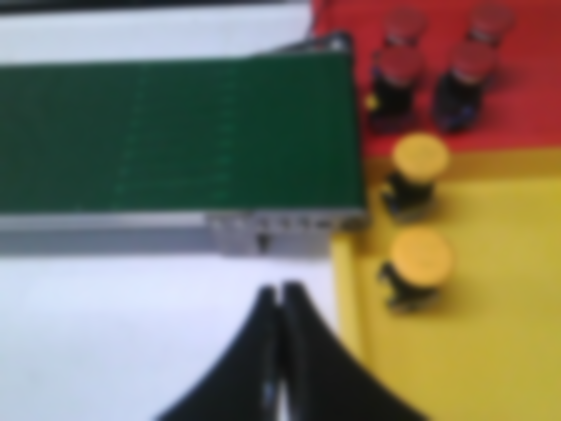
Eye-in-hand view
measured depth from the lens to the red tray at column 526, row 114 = 15.9 inches
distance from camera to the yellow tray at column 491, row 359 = 11.9 inches
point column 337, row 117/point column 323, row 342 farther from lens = Point column 337, row 117
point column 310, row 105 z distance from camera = 13.3 inches
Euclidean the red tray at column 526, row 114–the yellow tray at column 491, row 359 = 9.1 inches
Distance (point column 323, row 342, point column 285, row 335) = 0.4 inches
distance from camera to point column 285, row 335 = 3.5 inches
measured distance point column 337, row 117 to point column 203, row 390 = 11.2 inches
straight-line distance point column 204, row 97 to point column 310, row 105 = 3.4 inches
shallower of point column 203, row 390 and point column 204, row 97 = Point column 203, row 390
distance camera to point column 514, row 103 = 16.2 inches
